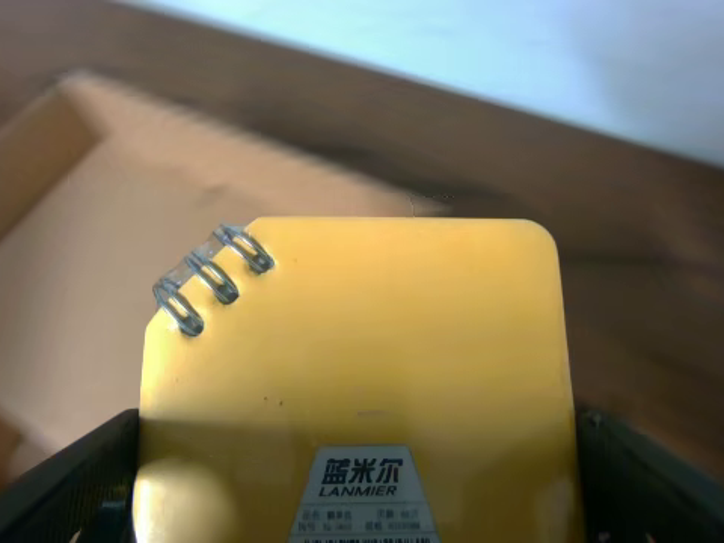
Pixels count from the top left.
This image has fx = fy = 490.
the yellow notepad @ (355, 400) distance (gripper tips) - 1.7 cm.
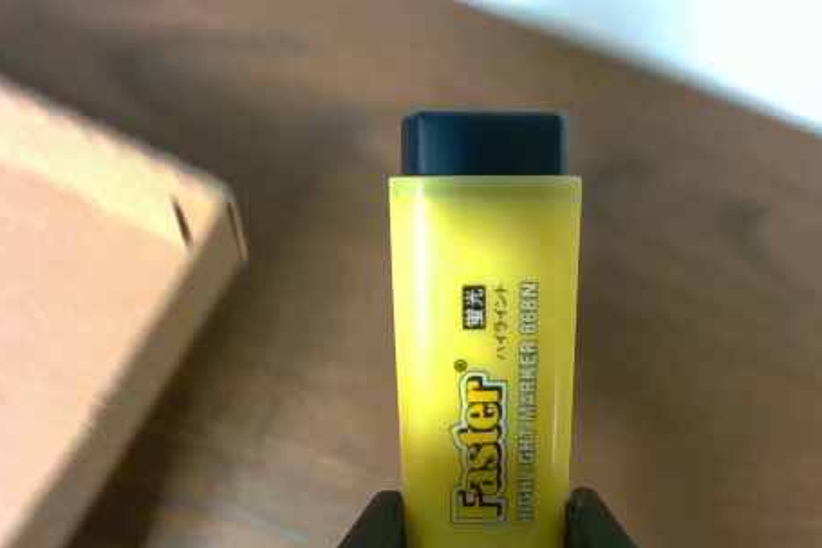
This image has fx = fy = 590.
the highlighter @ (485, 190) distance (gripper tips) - 5.6 cm.
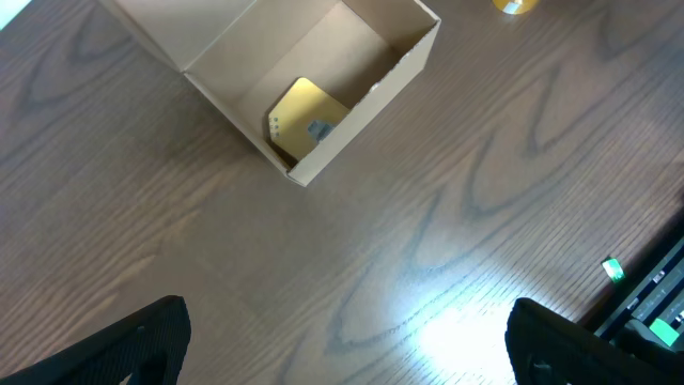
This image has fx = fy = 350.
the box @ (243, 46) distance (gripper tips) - 32.0 cm.
